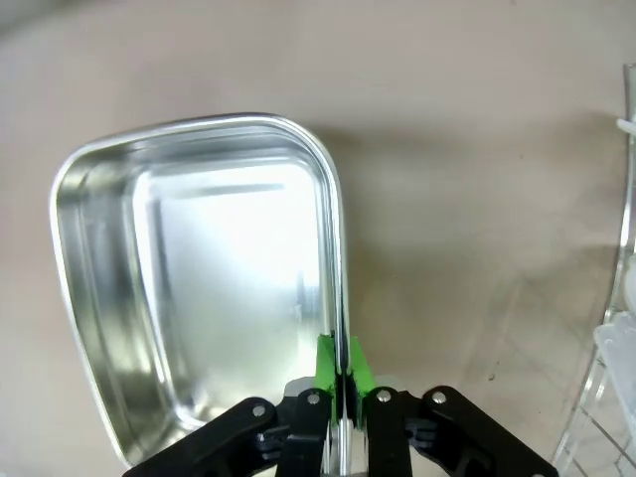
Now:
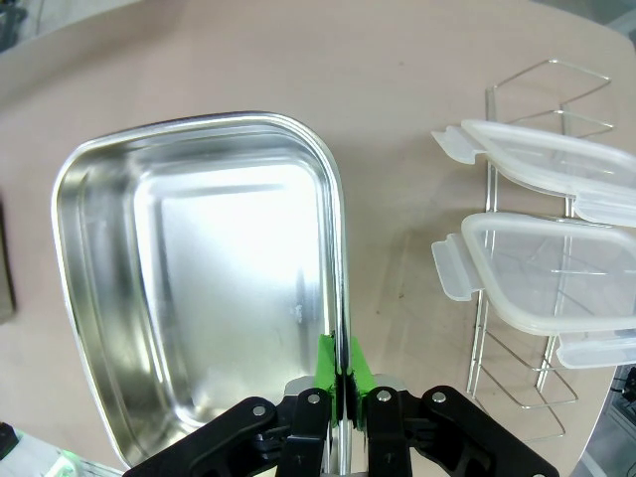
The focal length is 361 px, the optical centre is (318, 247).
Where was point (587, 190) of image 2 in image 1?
out of view
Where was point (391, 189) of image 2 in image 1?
[498, 209]
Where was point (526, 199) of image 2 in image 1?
out of view
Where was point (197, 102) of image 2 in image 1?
[166, 49]
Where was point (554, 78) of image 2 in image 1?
out of view
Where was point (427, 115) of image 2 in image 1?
[555, 90]
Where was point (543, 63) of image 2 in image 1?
out of view
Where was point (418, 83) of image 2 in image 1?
[540, 37]
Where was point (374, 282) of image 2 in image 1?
[454, 359]
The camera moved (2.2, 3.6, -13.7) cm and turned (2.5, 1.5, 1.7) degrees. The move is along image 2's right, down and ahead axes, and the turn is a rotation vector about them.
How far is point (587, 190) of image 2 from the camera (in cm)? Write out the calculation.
Same point in image 1: out of view, so can't triangulate
Depth ≈ 14.0 cm
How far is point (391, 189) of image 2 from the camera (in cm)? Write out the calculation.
Same point in image 1: (498, 209)
Lens distortion: too large to triangulate
Depth ≈ 30.5 cm
